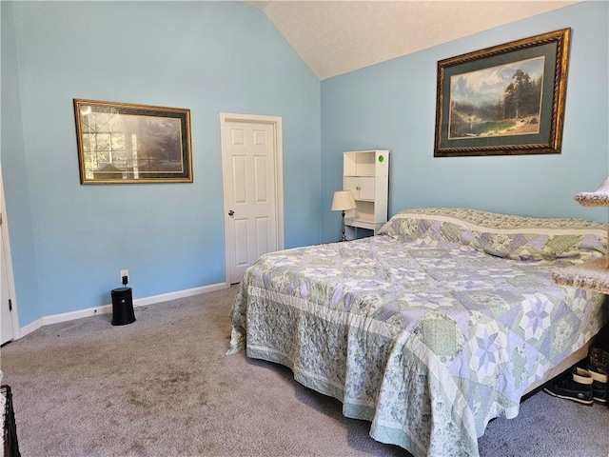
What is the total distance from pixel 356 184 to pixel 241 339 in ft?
7.31

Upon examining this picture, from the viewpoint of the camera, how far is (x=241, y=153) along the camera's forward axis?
4383 mm

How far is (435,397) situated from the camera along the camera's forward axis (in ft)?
4.91

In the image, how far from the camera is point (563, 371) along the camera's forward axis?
2242mm

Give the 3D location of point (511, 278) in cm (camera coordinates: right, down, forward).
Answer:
(119, 29, 218)

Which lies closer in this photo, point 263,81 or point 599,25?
point 599,25

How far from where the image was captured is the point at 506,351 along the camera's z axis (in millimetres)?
1717

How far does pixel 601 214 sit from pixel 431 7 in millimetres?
2078

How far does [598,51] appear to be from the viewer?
2561 mm

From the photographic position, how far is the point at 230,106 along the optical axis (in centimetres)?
414

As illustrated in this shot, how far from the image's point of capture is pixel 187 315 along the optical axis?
350 cm

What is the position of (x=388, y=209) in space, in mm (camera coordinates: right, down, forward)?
(918, -202, 4145)

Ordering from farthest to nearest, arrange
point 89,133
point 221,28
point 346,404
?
point 221,28 > point 89,133 > point 346,404

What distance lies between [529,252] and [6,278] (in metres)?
3.87

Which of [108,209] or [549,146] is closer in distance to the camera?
[549,146]

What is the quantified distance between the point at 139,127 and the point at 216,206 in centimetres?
110

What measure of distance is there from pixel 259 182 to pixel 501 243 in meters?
2.77

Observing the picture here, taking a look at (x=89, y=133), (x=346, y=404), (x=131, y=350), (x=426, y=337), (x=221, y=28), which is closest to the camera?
(x=426, y=337)

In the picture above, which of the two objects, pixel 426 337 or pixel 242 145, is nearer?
pixel 426 337

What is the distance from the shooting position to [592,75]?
260 centimetres

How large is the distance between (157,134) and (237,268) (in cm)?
172

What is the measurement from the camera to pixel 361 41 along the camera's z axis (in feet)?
12.7

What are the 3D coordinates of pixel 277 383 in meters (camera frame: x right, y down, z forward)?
(-0.17, 0.96, 2.35)
